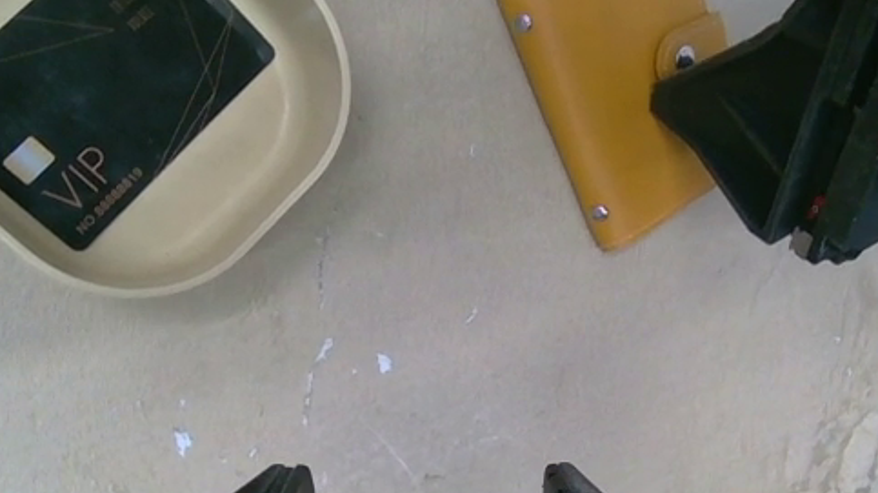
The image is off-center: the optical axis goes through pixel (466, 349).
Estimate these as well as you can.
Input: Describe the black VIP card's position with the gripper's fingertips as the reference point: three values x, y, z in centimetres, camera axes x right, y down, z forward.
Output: (-9.7, -10.1, 7.3)
